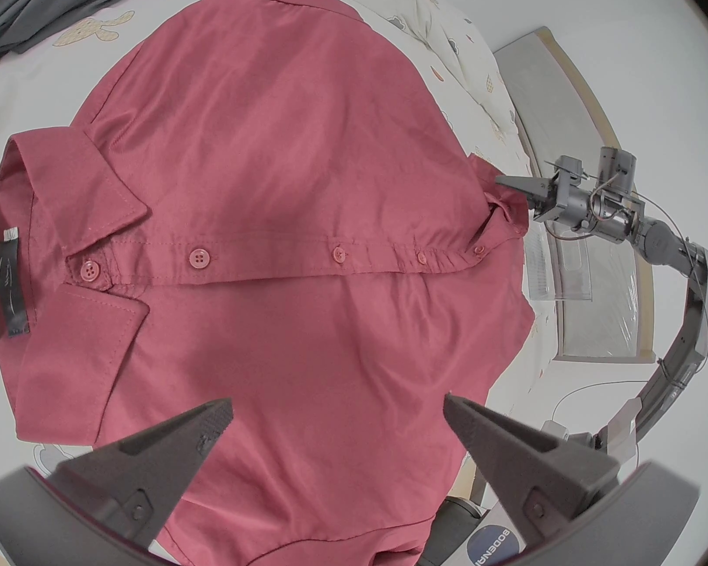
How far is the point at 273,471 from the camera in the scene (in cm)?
11.3

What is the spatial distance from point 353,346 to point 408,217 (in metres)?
0.124

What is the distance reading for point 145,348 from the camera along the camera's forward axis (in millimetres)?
85

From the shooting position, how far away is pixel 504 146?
0.530 meters

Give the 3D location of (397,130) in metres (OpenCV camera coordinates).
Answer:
(0.042, -0.137, 0.179)

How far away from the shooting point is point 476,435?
0.212 feet

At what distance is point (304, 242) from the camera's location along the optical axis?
0.477 ft

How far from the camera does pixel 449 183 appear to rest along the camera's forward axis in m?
0.220

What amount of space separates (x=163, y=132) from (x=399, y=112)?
191 millimetres

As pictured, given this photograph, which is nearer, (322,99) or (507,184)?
(322,99)

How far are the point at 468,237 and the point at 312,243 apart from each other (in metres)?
0.203

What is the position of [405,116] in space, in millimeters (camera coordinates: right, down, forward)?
(51, -156, 182)

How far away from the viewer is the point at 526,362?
0.440 meters

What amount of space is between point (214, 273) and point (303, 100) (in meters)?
0.137

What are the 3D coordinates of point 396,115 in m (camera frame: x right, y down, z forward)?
(0.041, -0.152, 0.176)

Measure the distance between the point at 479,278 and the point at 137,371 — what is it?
306 mm

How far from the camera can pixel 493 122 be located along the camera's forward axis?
0.506m

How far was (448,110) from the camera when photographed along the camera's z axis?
0.331 metres

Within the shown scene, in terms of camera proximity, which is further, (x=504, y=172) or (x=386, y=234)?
(x=504, y=172)

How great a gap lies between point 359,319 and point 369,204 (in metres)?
0.090

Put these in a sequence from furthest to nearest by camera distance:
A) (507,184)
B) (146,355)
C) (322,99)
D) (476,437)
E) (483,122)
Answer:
(483,122), (507,184), (322,99), (146,355), (476,437)

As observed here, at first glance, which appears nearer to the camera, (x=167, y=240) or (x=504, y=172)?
(x=167, y=240)

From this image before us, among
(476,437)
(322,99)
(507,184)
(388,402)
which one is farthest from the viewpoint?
(507,184)
